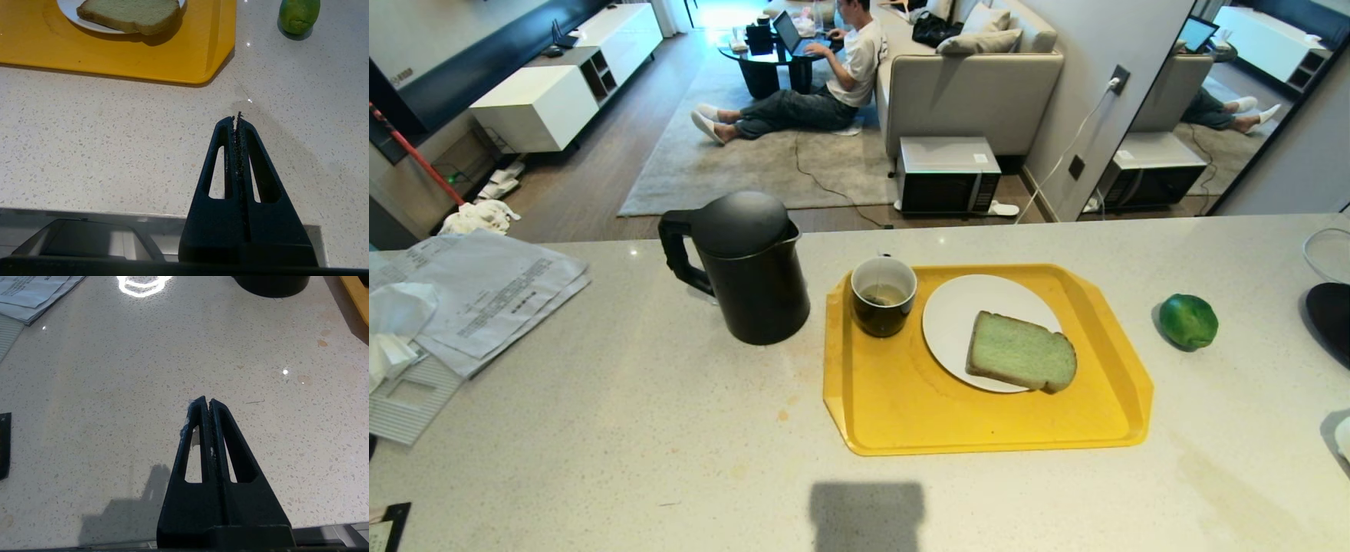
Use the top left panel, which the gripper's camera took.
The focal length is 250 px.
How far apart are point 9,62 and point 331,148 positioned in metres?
0.446

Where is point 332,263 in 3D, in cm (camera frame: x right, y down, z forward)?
(14.7, 12.5, 23.3)

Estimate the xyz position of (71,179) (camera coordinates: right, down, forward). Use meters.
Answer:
(-0.122, 0.044, 0.282)

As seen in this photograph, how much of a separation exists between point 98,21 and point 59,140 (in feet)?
0.611

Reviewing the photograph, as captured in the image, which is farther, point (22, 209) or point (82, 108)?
point (82, 108)

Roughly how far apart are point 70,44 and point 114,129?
0.168 metres

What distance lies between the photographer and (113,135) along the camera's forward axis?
1.012ft

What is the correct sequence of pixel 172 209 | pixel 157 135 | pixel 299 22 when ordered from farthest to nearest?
pixel 299 22 → pixel 157 135 → pixel 172 209

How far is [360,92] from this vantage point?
0.346 m

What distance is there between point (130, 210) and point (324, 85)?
31.8 cm

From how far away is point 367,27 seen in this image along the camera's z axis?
41.0 cm

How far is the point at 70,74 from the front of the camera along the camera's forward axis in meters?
0.357

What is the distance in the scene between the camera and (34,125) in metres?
0.318

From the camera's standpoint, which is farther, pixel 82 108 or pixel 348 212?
pixel 82 108

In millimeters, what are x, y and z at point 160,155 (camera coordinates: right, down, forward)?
(-27, 21, 293)

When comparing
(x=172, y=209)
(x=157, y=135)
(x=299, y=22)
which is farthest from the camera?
(x=299, y=22)

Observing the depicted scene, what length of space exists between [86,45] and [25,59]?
0.083 meters

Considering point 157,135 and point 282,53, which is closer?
point 157,135

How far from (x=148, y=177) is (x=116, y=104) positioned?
0.369ft

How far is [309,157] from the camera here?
0.300 metres

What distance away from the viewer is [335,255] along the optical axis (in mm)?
236

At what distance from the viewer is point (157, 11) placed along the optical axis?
1.198ft

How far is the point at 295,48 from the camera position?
1.274ft
